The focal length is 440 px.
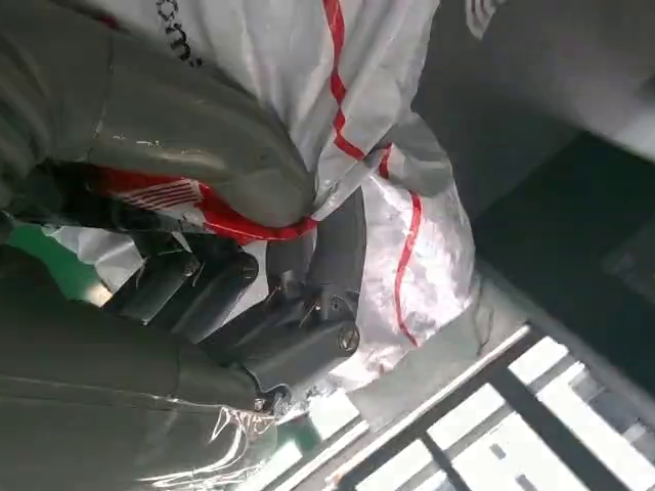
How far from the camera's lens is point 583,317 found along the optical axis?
21.4 centimetres

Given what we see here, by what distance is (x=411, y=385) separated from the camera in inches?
17.51

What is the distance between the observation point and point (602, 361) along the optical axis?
0.205 metres

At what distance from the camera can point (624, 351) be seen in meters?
0.200

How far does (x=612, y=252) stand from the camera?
21.8cm

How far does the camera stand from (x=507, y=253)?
0.811 ft

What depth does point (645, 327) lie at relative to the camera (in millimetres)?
199
